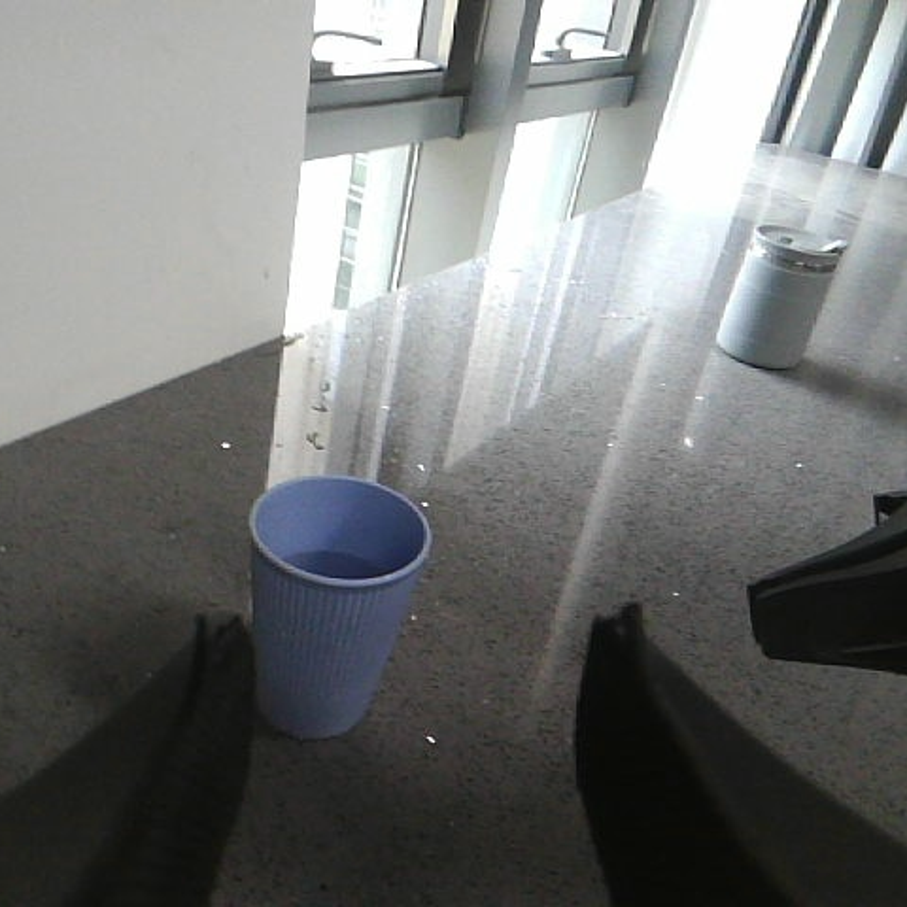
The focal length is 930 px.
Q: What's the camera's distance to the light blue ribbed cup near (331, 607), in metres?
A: Depth: 0.392 metres.
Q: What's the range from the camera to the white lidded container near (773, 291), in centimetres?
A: I'd estimate 93.2 centimetres.
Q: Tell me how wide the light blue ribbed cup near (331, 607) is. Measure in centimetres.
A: Probably around 7.2 centimetres.
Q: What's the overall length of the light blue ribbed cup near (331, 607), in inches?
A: Maybe 4.8 inches.
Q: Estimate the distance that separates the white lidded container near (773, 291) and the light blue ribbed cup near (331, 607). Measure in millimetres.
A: I'd say 696 millimetres.
